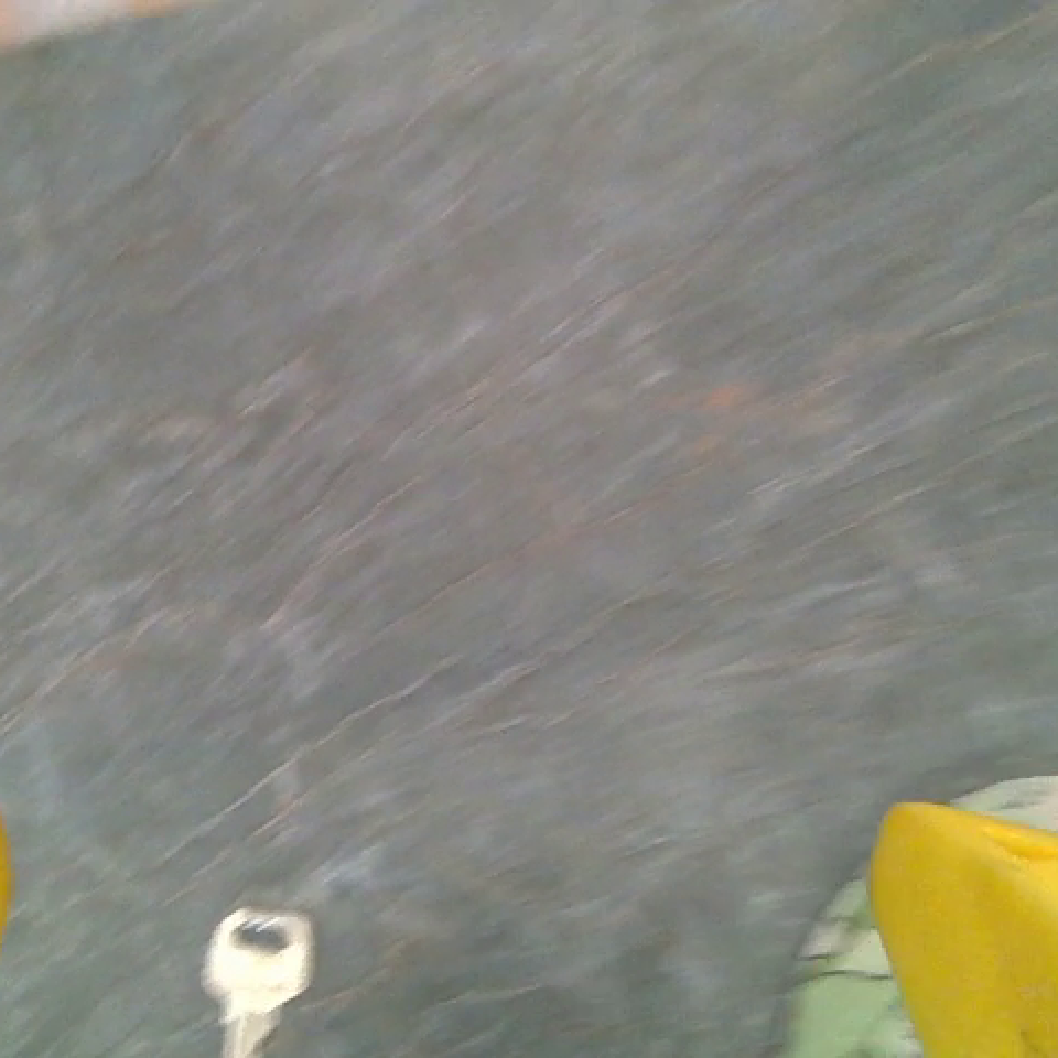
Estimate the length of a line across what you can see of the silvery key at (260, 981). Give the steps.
Actual size ≈ 2.8 cm
Endpoints: (201, 981), (309, 981)
Size in the image = 309 - 201 = 108 px
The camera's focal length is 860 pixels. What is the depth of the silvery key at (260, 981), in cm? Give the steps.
Distance from the camera = focal length * actual size / size in the image = 860 * 2.8 / 108 = 22.3 cm
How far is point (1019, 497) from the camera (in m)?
0.252
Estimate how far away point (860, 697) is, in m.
0.233
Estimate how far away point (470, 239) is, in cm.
31.0
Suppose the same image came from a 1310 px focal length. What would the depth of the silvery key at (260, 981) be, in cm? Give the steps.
Distance from the camera = focal length * actual size / size in the image = 1310 * 2.8 / 108 = 34.0 cm
